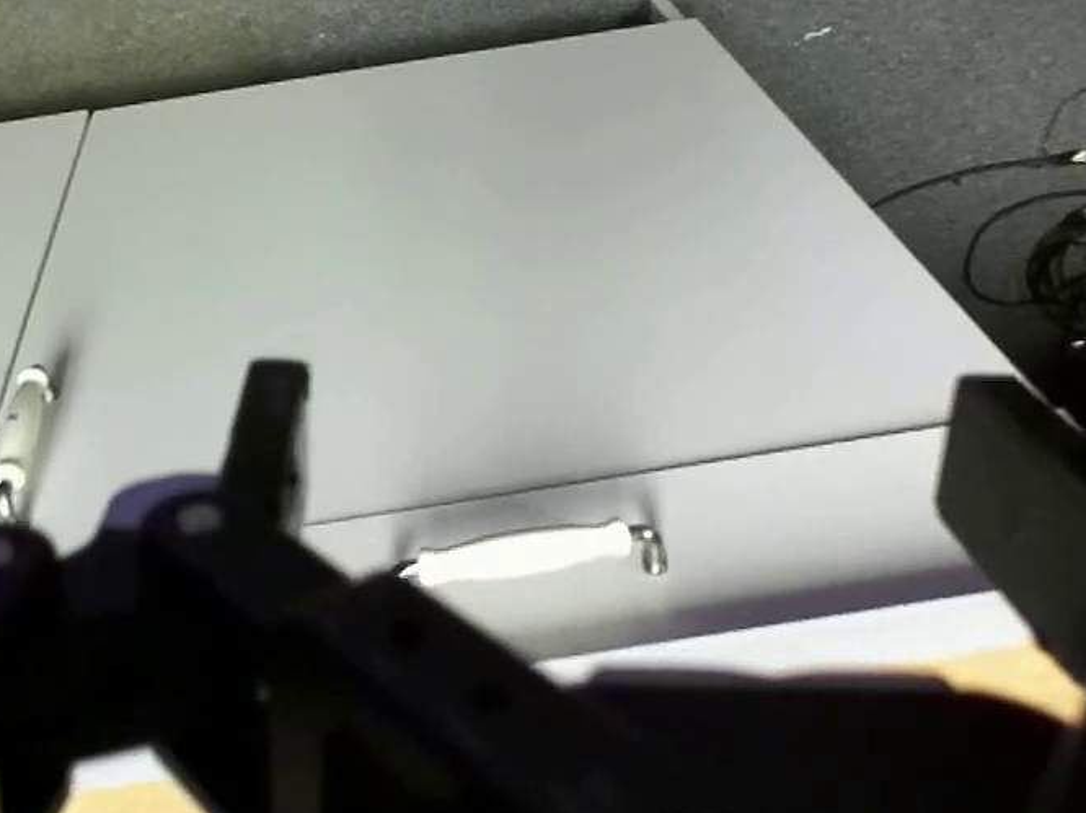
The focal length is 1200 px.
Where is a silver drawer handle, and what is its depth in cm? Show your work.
Location: (532, 553)
Edge pixels: (409, 559), (665, 546)
Span in the image = √((665 − 409)² + (559 − 546)²) = 256 px
Physical span ≈ 12.6 cm
Depth = focal length × physical span / span in the image = 1200 × 12.6 / 256 = 59.1 cm
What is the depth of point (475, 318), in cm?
80.6
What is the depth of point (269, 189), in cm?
102.6
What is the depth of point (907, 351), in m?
0.716
